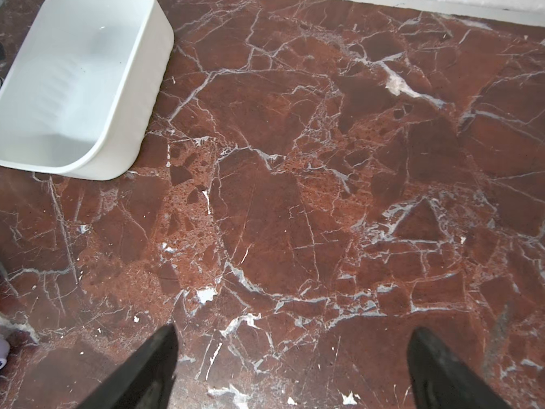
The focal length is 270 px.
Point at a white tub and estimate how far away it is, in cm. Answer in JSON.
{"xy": [73, 106], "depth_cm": 38.5}
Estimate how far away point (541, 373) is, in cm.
21.9
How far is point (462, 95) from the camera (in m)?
0.294
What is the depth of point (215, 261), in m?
0.287
